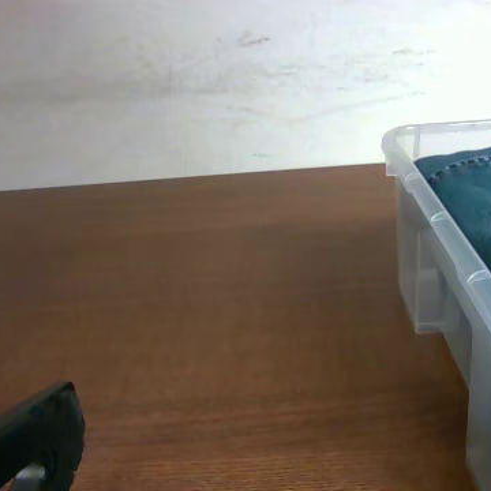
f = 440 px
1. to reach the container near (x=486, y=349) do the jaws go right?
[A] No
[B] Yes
[B] Yes
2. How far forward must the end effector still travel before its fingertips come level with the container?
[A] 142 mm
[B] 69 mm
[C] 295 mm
[B] 69 mm
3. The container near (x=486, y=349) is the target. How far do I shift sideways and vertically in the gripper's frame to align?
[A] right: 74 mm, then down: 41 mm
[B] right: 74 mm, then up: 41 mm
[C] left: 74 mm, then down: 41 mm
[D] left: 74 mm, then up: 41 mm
[A] right: 74 mm, then down: 41 mm
